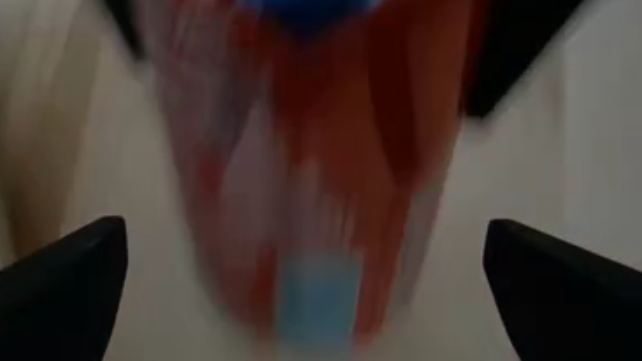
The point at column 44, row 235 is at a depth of 0.24 m.
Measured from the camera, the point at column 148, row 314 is 0.23 m away.
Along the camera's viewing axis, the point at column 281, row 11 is 0.08 m out.
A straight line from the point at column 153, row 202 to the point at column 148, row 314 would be 0.05 m long.
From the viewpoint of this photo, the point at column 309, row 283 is 0.13 m away.
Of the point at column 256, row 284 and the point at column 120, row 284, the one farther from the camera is the point at column 256, row 284.
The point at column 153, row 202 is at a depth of 0.24 m.
